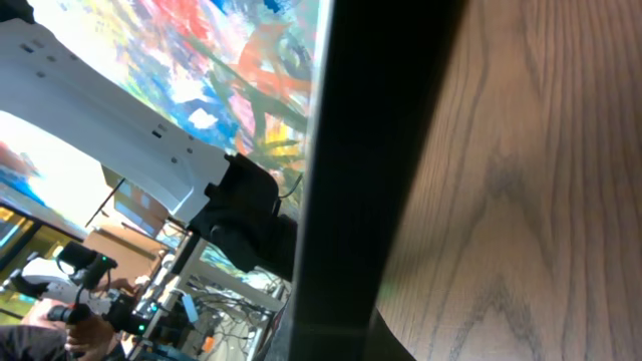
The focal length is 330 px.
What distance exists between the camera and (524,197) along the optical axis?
223mm

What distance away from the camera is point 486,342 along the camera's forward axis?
0.191 m

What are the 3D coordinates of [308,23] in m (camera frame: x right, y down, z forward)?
(-0.024, -0.385, 0.803)

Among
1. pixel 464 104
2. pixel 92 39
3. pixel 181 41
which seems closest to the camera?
pixel 464 104

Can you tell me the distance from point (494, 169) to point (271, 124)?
0.971m

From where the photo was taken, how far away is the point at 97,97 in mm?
269

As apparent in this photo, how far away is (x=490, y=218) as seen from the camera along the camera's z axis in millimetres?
238

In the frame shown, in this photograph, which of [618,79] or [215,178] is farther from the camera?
[215,178]

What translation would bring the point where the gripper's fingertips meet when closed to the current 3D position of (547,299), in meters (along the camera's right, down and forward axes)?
(0.125, 0.031, 0.081)

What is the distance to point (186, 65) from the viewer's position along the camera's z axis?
3.523 feet

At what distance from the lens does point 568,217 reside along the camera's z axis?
0.624 ft

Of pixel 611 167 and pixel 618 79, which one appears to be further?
pixel 618 79

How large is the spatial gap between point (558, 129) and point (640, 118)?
4.5 cm

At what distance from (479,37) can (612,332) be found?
35.0 centimetres

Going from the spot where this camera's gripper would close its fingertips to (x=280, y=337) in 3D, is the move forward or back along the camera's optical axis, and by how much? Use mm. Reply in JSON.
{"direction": "back", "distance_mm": 32}

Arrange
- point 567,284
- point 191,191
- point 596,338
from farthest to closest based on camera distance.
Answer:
point 191,191, point 567,284, point 596,338

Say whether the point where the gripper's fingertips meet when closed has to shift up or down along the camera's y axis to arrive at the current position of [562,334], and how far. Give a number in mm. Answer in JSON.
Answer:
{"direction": "down", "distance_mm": 43}

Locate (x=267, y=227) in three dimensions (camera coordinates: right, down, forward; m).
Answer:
(-0.051, 0.048, 0.328)

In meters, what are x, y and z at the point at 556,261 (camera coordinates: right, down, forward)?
(0.135, 0.047, 0.183)

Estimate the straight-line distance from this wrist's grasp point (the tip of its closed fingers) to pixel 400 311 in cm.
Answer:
19.3

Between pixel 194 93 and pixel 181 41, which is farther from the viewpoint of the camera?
pixel 194 93

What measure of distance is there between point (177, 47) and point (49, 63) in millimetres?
865

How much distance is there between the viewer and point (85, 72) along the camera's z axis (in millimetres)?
273

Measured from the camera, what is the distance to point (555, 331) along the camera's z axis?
0.165 metres

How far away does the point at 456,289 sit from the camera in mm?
229

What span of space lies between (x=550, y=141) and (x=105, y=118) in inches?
13.50

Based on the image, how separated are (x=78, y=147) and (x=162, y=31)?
889mm
